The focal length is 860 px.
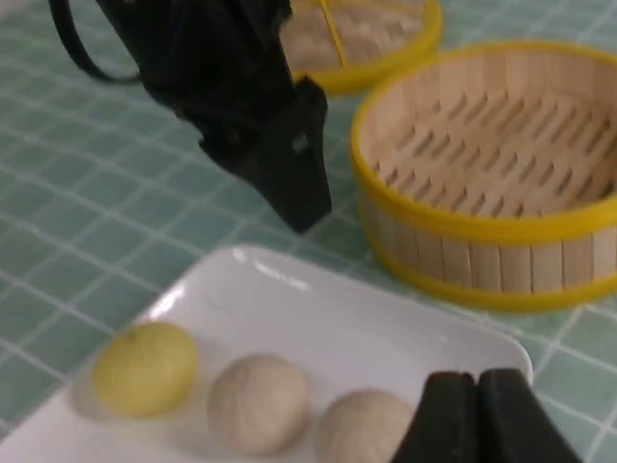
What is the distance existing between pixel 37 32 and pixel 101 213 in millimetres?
315

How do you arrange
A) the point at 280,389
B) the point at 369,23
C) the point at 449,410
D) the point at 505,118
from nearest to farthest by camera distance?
1. the point at 449,410
2. the point at 280,389
3. the point at 505,118
4. the point at 369,23

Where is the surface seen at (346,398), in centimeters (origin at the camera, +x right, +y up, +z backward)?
(1.9, -8.2, -42.7)

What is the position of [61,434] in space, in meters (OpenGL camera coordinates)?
(-0.127, -0.106, -0.476)

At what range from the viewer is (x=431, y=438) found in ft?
0.296

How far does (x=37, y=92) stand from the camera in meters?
0.765

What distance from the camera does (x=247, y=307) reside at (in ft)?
1.724

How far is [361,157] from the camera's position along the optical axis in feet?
1.651

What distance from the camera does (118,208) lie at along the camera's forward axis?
2.036ft

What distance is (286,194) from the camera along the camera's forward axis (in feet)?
1.338

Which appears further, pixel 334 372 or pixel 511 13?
pixel 511 13

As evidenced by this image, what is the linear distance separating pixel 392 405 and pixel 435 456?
34.1 centimetres

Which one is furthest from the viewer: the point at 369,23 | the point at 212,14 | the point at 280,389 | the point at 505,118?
the point at 369,23

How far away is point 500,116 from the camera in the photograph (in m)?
0.573

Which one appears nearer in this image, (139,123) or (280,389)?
(280,389)

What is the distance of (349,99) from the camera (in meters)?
0.687

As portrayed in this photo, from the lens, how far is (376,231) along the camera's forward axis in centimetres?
51.4

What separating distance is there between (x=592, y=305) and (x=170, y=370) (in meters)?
0.236

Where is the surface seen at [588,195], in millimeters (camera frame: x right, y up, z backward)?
(165, 21, -496)

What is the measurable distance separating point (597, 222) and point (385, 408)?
0.152 m

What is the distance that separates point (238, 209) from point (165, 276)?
0.237 ft

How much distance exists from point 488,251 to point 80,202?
309mm
